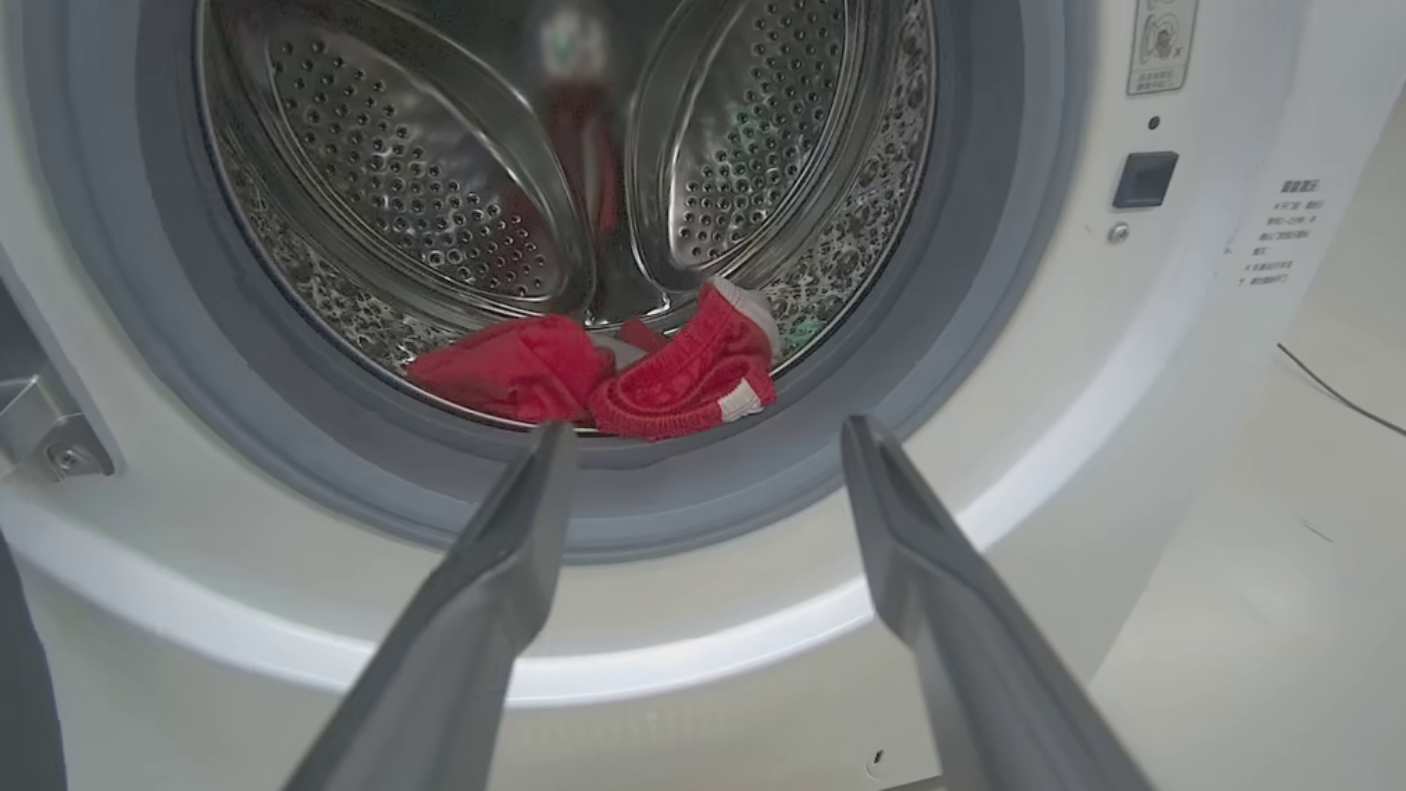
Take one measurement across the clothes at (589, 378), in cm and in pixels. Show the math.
Actual size ≈ 14.9 cm
Edges: (462, 405), (775, 341)
Size in pixels = √((775 - 462)² + (405 - 341)²) = 319 px
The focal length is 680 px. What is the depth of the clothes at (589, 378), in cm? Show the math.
Depth = focal length × actual size / size in pixels = 680 × 14.9 / 319 = 31.8 cm
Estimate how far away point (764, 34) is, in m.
0.477
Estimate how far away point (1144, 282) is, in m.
0.265
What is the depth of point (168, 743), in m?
0.256
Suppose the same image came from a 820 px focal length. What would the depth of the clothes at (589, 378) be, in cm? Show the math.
Depth = focal length × actual size / size in pixels = 820 × 14.9 / 319 = 38.3 cm
